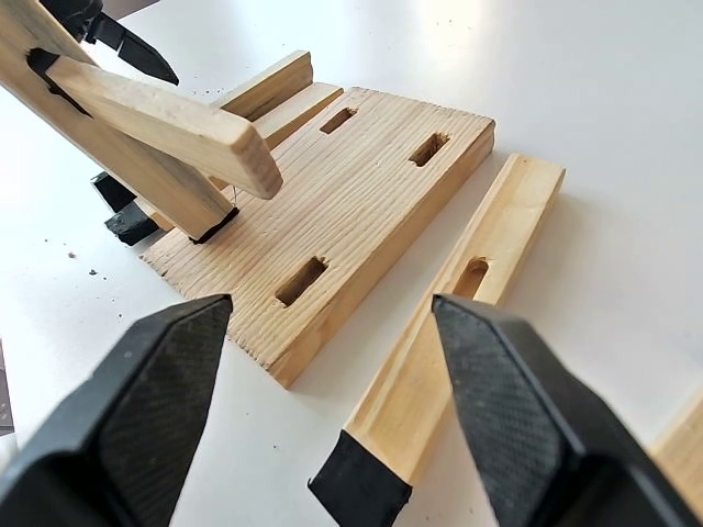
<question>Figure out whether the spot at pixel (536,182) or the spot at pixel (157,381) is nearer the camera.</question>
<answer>the spot at pixel (157,381)</answer>
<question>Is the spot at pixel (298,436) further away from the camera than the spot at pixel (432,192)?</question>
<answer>no</answer>
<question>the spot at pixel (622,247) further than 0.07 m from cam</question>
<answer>yes</answer>
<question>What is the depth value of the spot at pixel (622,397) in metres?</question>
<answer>0.137 m</answer>
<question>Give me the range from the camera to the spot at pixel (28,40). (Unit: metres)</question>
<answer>0.134 m</answer>
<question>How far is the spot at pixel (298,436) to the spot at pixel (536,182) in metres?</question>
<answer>0.177 m</answer>
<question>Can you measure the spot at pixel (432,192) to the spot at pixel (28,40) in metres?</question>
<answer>0.200 m</answer>
